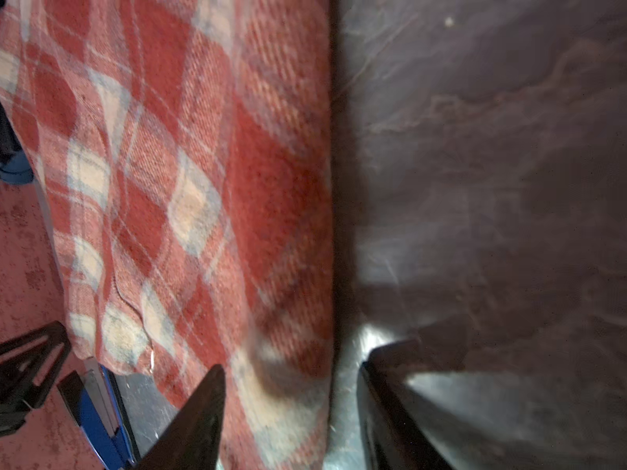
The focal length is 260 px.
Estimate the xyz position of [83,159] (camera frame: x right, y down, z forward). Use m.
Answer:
(-0.188, -0.058, 0.196)

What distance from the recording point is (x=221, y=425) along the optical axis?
0.090 meters

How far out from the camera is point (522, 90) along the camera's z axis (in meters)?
0.060

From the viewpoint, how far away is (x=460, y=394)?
0.082m

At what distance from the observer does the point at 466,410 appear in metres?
0.081

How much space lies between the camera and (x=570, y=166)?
58 millimetres

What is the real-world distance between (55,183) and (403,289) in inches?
12.33

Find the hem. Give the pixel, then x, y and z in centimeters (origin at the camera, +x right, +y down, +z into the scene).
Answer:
[137, 312], at (-13.8, 5.7, 19.5)

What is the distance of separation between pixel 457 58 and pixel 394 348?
0.078 m

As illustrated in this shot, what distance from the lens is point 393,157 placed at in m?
0.077

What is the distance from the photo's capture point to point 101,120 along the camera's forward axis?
16.8cm

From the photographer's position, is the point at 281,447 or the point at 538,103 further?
the point at 281,447

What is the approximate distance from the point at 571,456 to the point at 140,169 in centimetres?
20.5

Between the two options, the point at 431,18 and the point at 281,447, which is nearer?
the point at 431,18

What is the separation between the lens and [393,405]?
0.245 feet

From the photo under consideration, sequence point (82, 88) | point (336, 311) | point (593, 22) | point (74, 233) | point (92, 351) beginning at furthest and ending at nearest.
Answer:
1. point (92, 351)
2. point (74, 233)
3. point (82, 88)
4. point (336, 311)
5. point (593, 22)

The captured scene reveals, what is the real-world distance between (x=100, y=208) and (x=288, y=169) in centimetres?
20.8

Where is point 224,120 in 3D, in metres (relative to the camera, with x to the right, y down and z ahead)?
(-0.037, -0.044, 0.103)
